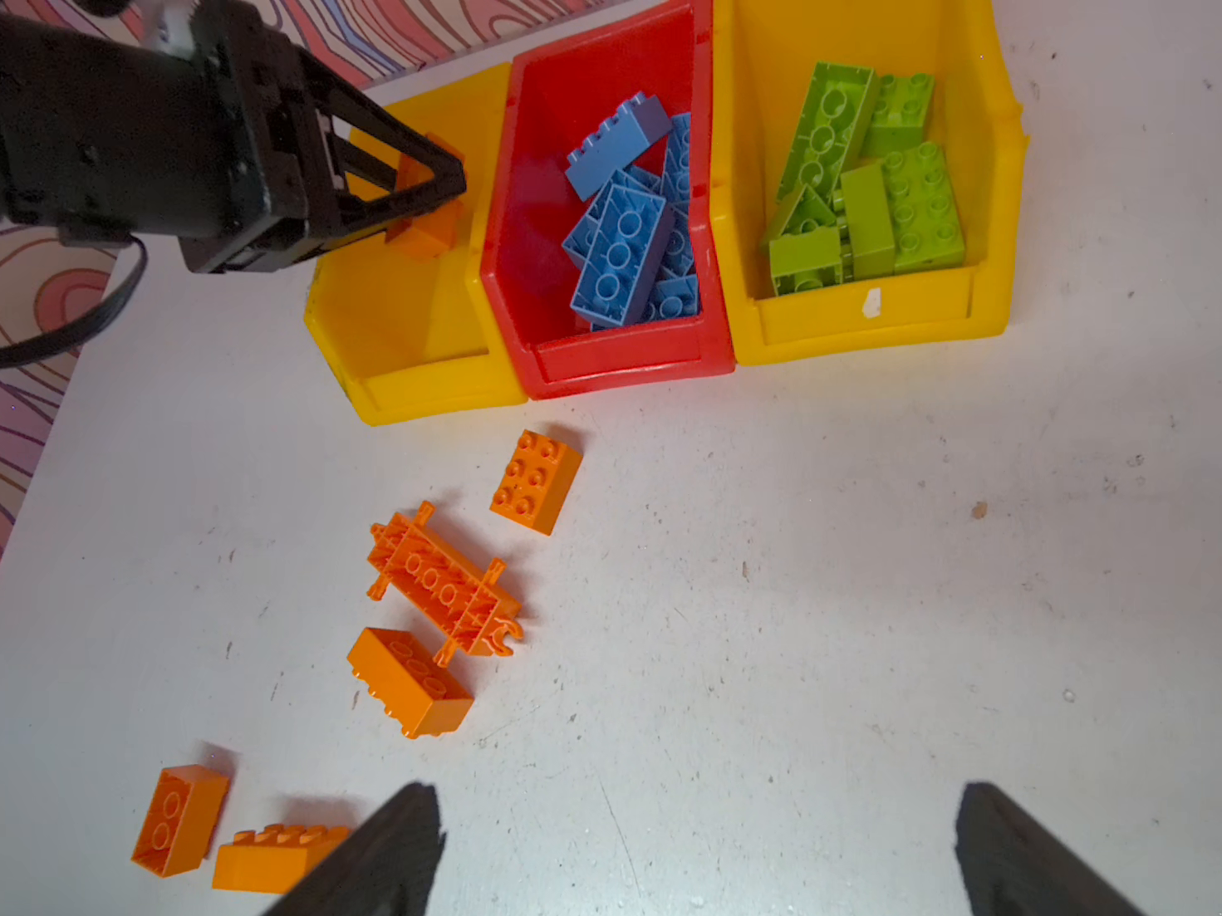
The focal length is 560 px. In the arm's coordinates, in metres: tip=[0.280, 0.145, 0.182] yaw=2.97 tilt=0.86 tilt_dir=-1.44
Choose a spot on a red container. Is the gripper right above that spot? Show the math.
Red container: pixel (576, 77)
Spot straight below the gripper: (813, 748)
Error right in the image ≈ -0.097 m
Error up in the image ≈ 0.337 m
Image right, in the arm's axes = (cos(yaw), sin(yaw)) = (cos(2.97), sin(2.97)) = (-0.985, 0.171)
Image up, in the arm's axes = (-sin(yaw), cos(yaw)) = (-0.171, -0.985)
Move = error right * image right + error up * image up = -0.097 * (-0.985, 0.171) + 0.337 * (-0.171, -0.985) = (0.038, -0.349) m
New position = tip + move = (0.280, 0.145) + (0.038, -0.349) = (0.318, -0.204) m
Length of the move = sqrt(0.038^2 + (-0.349)^2) = 0.351 m
Lined up (within 0.02 m)? 0.351 >= 0.02, so no
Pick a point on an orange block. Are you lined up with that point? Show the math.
Orange block: pixel (188, 797)
Spot straight below the gripper: (813, 748)
Error right in the image ≈ -0.361 m
Error up in the image ≈ -0.027 m
Image right, in the arm's axes = (cos(yaw), sin(yaw)) = (cos(2.97), sin(2.97)) = (-0.985, 0.171)
Image up, in the arm's axes = (-sin(yaw), cos(yaw)) = (-0.171, -0.985)
Move = error right * image right + error up * image up = -0.361 * (-0.985, 0.171) + (-0.027) * (-0.171, -0.985) = (0.360, -0.035) m
New position = tip + move = (0.280, 0.145) + (0.360, -0.035) = (0.640, 0.110) m
Length of the move = sqrt(0.360^2 + (-0.035)^2) = 0.362 m
Lined up (within 0.02 m)? 0.362 >= 0.02, so no
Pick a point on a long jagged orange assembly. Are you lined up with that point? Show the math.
Long jagged orange assembly: pixel (459, 596)
Spot straight below the gripper: (813, 748)
Error right in the image ≈ -0.181 m
Error up in the image ≈ 0.071 m
Image right, in the arm's axes = (cos(yaw), sin(yaw)) = (cos(2.97), sin(2.97)) = (-0.985, 0.171)
Image up, in the arm's axes = (-sin(yaw), cos(yaw)) = (-0.171, -0.985)
Move = error right * image right + error up * image up = -0.181 * (-0.985, 0.171) + 0.071 * (-0.171, -0.985) = (0.166, -0.101) m
New position = tip + move = (0.280, 0.145) + (0.166, -0.101) = (0.446, 0.044) m
Length of the move = sqrt(0.166^2 + (-0.101)^2) = 0.194 m
Lined up (within 0.02 m)? 0.194 >= 0.02, so no
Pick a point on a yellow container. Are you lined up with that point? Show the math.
Yellow container: pixel (775, 36)
Spot straight below the gripper: (813, 748)
Error right in the image ≈ 0.016 m (as if seen from straight overhead; perspective puts the point's pixel left of the landing spot)
Error up in the image ≈ 0.328 m
Image right, in the arm's axes = (cos(yaw), sin(yaw)) = (cos(2.97), sin(2.97)) = (-0.985, 0.171)
Image up, in the arm's axes = (-sin(yaw), cos(yaw)) = (-0.171, -0.985)
Move = error right * image right + error up * image up = 0.016 * (-0.985, 0.171) + 0.328 * (-0.171, -0.985) = (-0.072, -0.320) m
New position = tip + move = (0.280, 0.145) + (-0.072, -0.320) = (0.208, -0.175) m
Length of the move = sqrt((-0.072)^2 + (-0.320)^2) = 0.328 m
Lined up (within 0.02 m)? 0.328 >= 0.02, so no
